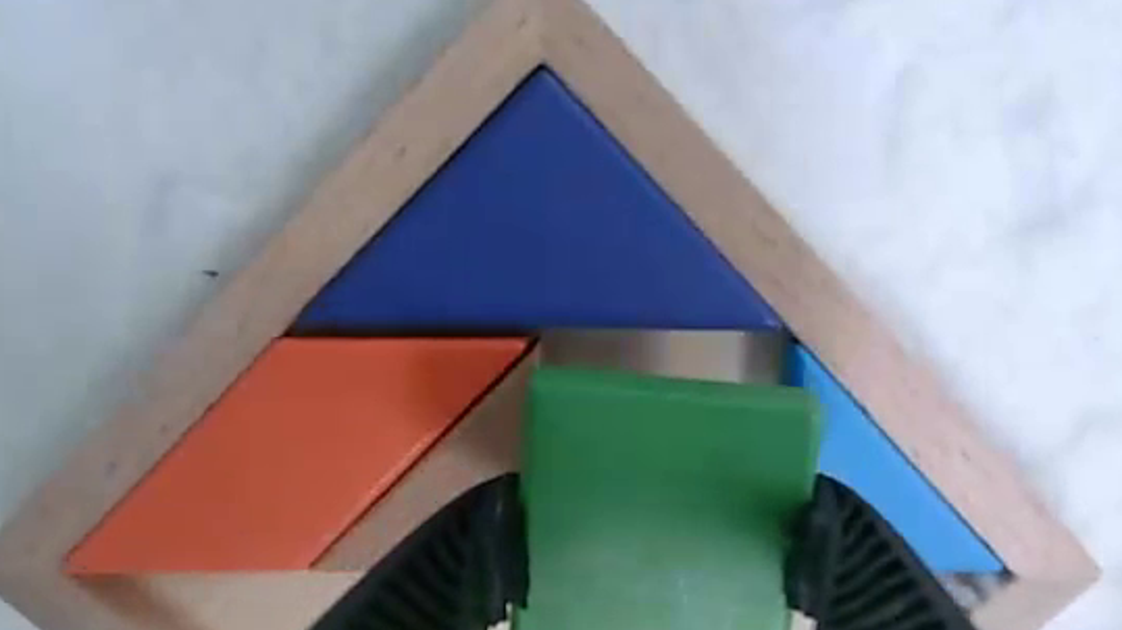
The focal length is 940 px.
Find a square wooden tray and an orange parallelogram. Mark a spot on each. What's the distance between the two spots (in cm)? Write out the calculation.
Square wooden tray: at (419, 100), depth: about 13.4 cm
Orange parallelogram: at (302, 443), depth: about 14.2 cm
Difference in the image plane: about 5.3 cm
Depth difference = 14.2 - 13.4 = 0.8 cm
Total distance = sqrt(difference in the image plane^2 + depth difference^2) = sqrt(5.3^2 + 0.8^2) = 5.4 cm
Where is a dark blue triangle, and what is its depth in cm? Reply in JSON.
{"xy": [538, 215], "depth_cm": 13.7}
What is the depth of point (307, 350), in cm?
13.9
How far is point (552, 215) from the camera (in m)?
0.137
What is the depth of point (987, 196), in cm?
15.1
